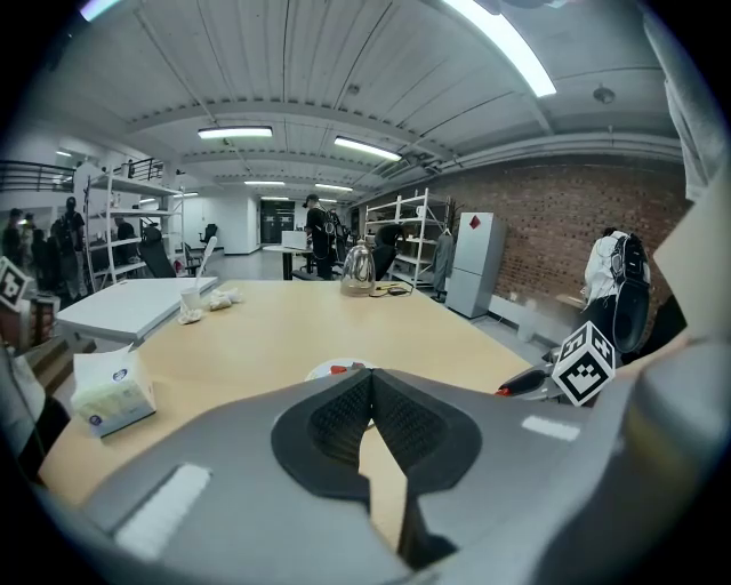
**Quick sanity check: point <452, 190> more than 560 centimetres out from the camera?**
No.

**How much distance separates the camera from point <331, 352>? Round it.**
About 37 centimetres.

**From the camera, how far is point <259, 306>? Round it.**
Roughly 53 centimetres.

